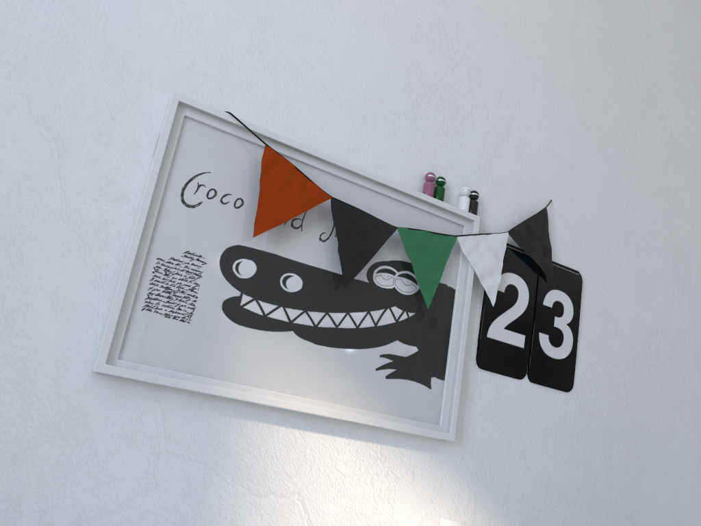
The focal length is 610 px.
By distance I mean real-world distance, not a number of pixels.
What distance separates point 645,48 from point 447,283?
1135 millimetres

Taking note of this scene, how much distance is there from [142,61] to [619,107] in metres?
1.32

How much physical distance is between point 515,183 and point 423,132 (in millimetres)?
285

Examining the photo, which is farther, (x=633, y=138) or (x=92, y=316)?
(x=633, y=138)

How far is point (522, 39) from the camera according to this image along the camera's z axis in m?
1.58

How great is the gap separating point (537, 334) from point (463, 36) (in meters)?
0.74

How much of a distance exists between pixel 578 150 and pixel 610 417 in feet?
2.28

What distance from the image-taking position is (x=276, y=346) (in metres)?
1.08

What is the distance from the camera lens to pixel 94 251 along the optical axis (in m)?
0.98

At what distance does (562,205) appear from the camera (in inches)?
61.0

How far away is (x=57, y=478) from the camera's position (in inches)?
35.4

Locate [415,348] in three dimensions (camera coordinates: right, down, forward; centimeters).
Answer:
(13, 16, 123)

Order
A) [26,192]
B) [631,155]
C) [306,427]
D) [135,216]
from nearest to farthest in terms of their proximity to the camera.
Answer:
1. [26,192]
2. [135,216]
3. [306,427]
4. [631,155]

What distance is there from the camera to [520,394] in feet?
4.51

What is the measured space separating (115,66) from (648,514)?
1574 mm

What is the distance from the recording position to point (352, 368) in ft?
3.76

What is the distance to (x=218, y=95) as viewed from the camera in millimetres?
1130

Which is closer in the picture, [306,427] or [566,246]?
[306,427]

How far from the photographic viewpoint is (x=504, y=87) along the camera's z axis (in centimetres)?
152

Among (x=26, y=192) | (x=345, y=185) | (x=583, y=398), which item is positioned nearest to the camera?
(x=26, y=192)

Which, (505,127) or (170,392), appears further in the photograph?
(505,127)

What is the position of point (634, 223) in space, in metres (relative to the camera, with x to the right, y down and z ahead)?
(0.79, -0.12, 1.69)

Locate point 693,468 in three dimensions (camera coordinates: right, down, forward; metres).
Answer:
(0.93, 0.54, 1.64)
